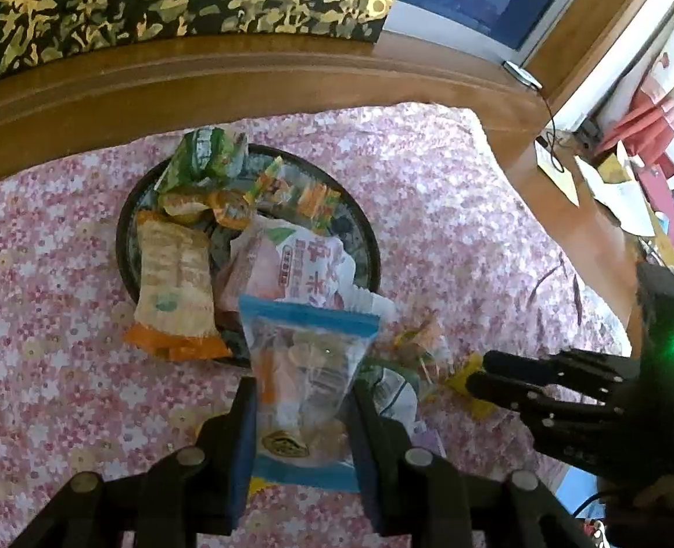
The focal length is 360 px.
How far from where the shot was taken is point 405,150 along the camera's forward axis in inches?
14.02

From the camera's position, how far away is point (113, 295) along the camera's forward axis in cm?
17.7

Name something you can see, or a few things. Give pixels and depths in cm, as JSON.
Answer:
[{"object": "long orange-ended wafer pack", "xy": [172, 290], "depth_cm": 15.9}, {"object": "green packet", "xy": [201, 159], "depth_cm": 20.4}, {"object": "round dark tray", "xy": [366, 244], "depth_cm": 25.8}]

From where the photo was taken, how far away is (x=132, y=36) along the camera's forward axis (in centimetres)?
18.1

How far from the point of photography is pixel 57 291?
0.161 m

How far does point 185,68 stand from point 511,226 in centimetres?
36.3

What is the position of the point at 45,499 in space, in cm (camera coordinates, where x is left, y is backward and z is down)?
(14.1, -10.3, 11.1)

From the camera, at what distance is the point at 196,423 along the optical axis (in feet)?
0.528

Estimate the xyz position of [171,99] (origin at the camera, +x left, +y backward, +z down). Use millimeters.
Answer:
(112, -209, -126)

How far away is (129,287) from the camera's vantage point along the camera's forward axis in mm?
168

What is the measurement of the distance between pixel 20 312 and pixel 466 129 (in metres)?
0.495

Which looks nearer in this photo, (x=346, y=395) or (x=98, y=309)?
(x=346, y=395)

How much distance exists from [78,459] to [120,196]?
16.8 cm

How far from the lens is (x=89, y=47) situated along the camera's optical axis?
16.4 cm

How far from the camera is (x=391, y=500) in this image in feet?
0.217

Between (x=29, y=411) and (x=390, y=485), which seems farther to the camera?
(x=29, y=411)

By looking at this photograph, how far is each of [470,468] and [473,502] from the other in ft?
0.556

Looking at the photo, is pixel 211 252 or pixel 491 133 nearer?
pixel 211 252
